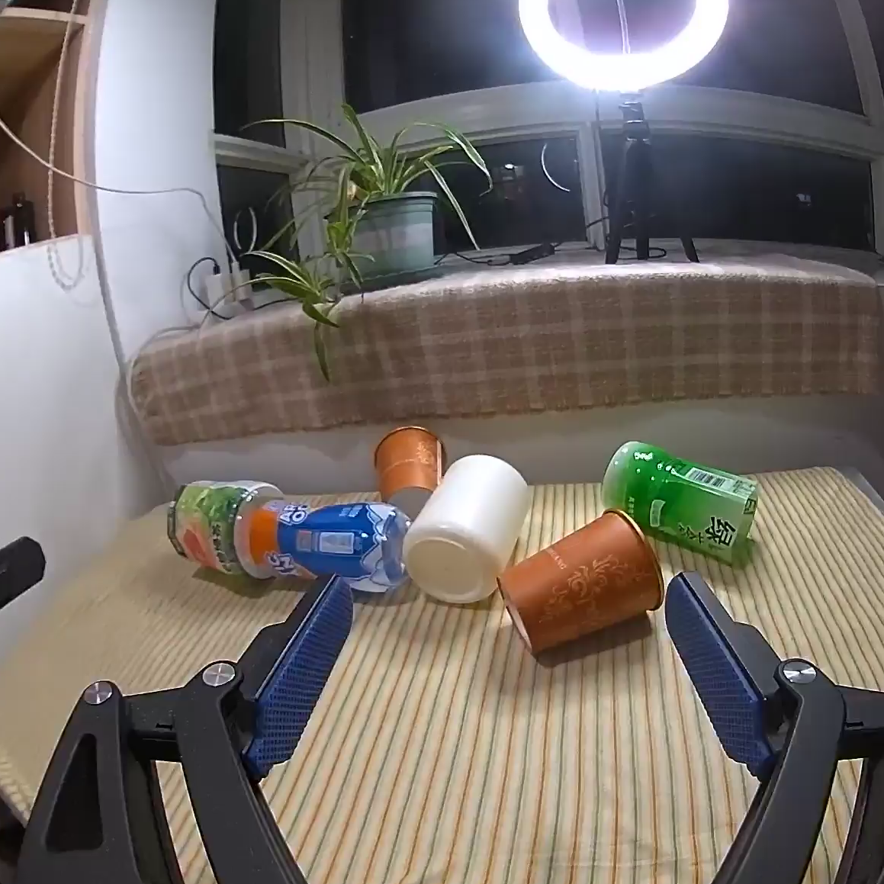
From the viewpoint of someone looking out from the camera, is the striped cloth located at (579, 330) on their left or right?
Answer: right
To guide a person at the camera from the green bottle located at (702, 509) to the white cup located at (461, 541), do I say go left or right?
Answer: left
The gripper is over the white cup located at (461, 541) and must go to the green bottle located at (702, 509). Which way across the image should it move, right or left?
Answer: right
